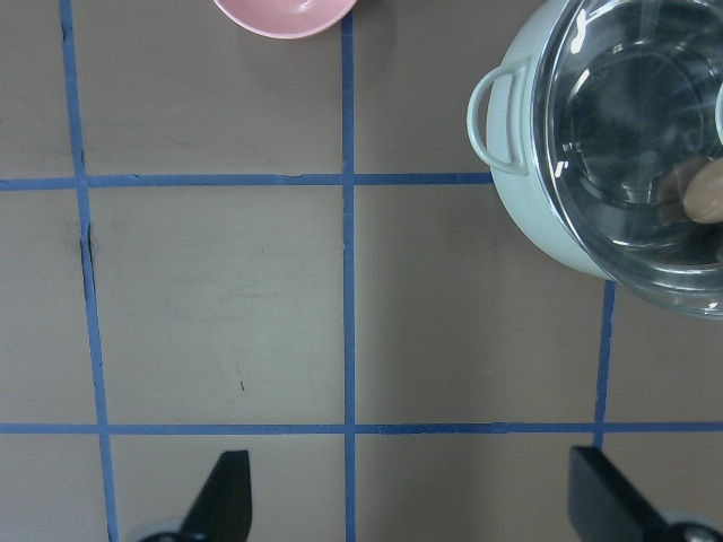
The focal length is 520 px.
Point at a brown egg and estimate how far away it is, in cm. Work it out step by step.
Pixel: (704, 192)
Opposite edges: (702, 167), (702, 223)
Size in pixels = 223 - 167 = 56 px
Physical size ~ 4.5 cm
Depth = focal length * physical size / size in pixels = 520 * 4.5 / 56 = 41.8 cm
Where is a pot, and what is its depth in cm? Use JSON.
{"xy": [606, 107], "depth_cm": 41.3}
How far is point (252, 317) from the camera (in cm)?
48.7
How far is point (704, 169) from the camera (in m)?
0.409
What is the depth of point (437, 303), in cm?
48.4
